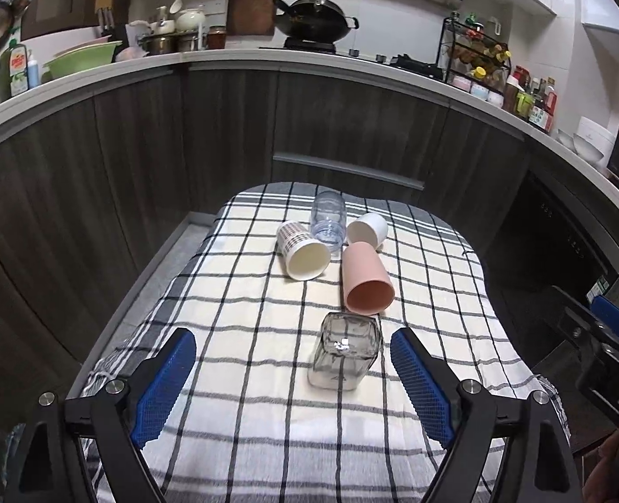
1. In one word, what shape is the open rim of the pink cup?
Round
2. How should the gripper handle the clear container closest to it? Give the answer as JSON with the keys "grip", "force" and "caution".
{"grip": "close the pads on opposite sides of the container", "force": "gentle but steady", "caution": "it is see-through and may be slippery or breakable, and the pink cup is just behind it"}
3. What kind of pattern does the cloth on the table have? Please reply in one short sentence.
It has a grid of dark lines on a pale background.
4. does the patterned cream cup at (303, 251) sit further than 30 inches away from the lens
no
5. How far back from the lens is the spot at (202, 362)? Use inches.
11.9
